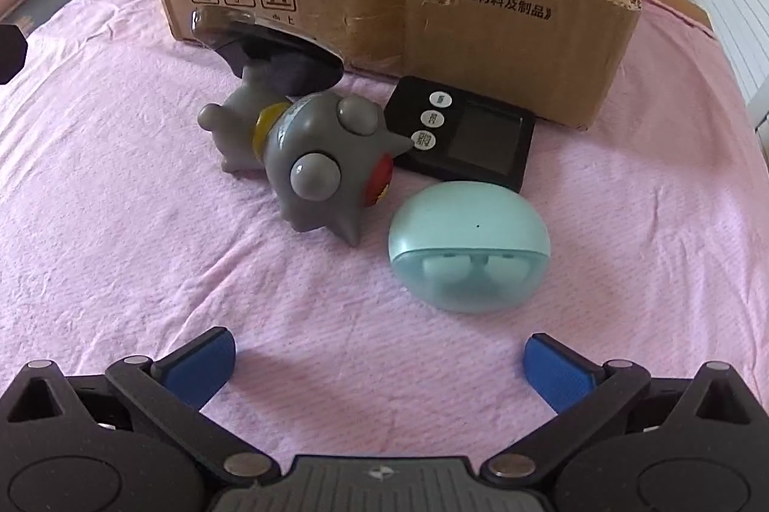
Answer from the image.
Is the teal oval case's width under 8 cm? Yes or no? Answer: Yes
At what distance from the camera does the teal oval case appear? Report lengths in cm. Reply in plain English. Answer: Maybe 15.1 cm.
